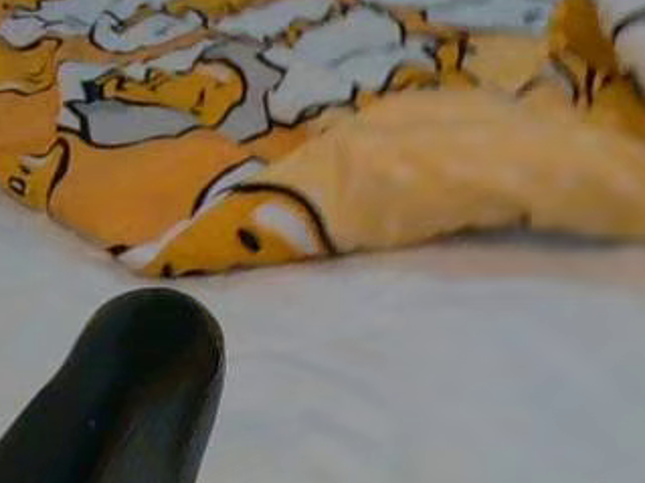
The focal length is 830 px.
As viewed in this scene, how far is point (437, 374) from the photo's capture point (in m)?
0.330

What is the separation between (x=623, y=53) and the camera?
1.258 ft

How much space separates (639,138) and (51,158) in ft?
1.147

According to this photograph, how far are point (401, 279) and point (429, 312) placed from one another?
0.093ft

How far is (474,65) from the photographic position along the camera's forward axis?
570 mm

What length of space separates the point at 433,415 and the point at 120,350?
23.8cm

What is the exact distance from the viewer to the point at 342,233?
0.404 metres

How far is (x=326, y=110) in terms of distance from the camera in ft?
1.714

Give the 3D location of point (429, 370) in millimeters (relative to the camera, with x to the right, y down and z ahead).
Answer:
(44, 54, 332)

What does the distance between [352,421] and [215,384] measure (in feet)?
0.724

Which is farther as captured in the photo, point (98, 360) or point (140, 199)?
point (140, 199)

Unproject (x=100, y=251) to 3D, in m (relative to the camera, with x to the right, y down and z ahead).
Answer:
(-0.118, 0.007, 0.457)

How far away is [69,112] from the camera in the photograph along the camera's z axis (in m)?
0.574

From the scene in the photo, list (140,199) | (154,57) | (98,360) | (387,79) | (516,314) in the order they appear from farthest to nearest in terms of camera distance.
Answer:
1. (154,57)
2. (387,79)
3. (140,199)
4. (516,314)
5. (98,360)

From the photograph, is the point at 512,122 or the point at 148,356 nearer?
the point at 148,356

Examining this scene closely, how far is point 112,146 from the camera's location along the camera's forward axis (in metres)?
0.523

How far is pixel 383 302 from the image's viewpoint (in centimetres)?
37.6

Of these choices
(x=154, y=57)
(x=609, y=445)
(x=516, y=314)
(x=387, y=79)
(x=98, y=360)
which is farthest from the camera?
(x=154, y=57)

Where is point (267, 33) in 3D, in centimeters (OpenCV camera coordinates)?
(-4.3, -17.0, 69.6)

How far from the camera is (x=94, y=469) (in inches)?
2.70

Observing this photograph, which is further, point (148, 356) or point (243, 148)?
point (243, 148)

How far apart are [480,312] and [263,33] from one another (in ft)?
1.355

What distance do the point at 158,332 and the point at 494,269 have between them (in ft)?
0.998
